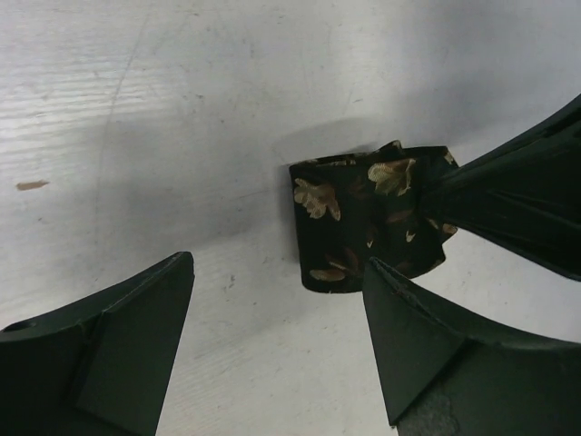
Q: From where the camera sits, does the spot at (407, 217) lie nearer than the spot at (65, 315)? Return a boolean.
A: false
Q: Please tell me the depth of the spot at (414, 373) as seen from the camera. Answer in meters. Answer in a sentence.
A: The distance between the camera and the spot at (414, 373) comes out to 0.09 meters.
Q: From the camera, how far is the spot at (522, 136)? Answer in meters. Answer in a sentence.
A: The image puts the spot at (522, 136) at a depth of 0.17 meters.
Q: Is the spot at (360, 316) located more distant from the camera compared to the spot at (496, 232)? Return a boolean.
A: true
